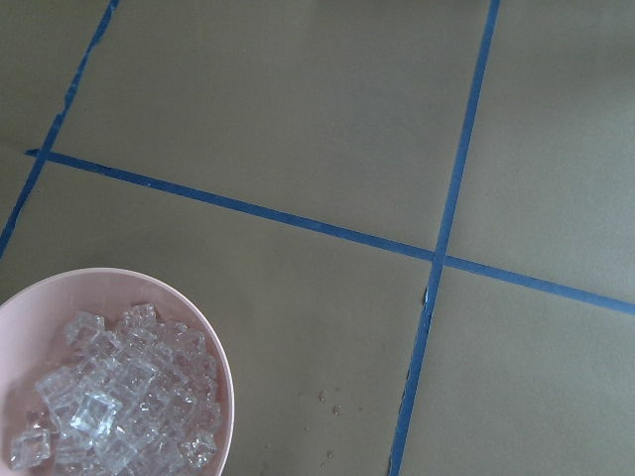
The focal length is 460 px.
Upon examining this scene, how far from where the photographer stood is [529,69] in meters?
0.481

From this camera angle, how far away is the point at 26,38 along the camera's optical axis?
490 millimetres

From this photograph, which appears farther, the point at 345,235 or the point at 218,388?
the point at 345,235

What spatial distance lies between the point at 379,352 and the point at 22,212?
36.5 centimetres

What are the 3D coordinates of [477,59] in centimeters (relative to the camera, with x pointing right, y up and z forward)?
(16.8, 18.7, 48.4)

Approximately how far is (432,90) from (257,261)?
9.86 inches

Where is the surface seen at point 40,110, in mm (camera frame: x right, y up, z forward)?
(-286, 129, 469)

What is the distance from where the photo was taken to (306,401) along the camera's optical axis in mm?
402

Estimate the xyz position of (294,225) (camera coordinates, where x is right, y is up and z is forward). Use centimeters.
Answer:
(-2.4, 1.0, 44.0)

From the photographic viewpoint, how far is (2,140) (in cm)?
46.1

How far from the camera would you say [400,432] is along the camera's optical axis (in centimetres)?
39.6

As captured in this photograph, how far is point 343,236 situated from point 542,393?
0.735 ft

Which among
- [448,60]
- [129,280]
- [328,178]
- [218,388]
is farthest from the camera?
[448,60]

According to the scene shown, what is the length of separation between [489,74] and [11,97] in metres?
0.497

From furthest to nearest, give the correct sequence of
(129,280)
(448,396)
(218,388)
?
(448,396) > (218,388) > (129,280)

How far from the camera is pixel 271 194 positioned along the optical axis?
44.8 centimetres

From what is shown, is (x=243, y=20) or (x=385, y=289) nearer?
(x=385, y=289)

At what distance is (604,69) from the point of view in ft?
1.577

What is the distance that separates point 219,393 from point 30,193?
27.5 cm

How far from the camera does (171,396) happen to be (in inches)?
14.27

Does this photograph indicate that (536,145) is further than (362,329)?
Yes

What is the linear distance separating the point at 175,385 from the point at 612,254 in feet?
1.350

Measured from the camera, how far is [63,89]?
475 mm
